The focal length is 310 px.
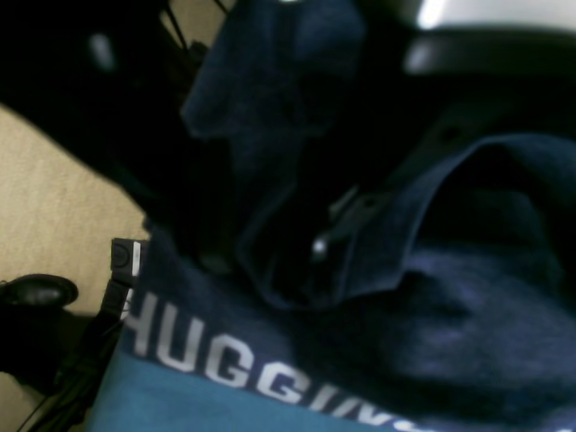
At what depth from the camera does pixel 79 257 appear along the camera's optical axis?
37.50 inches

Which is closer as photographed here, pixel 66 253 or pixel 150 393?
pixel 150 393

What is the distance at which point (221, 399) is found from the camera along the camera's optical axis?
0.600 feet

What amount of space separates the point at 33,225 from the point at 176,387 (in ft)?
3.350

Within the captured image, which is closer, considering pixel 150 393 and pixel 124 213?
pixel 150 393

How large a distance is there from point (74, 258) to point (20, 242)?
0.155 meters

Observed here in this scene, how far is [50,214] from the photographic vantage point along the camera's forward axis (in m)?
0.913

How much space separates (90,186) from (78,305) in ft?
1.275

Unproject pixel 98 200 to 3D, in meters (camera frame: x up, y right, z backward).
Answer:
(0.046, -0.589, -0.924)

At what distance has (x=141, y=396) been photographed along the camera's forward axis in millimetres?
181

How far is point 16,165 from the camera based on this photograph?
2.865 ft

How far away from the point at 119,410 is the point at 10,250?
3.431ft

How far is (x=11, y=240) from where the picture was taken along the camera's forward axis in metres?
0.909

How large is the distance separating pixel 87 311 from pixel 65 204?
1.171 feet

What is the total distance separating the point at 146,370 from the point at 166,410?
28 millimetres

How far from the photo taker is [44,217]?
2.990ft

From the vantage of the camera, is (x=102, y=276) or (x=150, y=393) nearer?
(x=150, y=393)

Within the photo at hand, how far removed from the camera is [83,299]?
0.980 meters

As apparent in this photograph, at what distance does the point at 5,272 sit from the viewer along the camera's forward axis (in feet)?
3.030

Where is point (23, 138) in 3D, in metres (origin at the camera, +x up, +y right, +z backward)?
(0.224, -0.764, -0.863)

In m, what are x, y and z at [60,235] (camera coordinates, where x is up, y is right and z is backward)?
(-0.062, -0.707, -0.929)
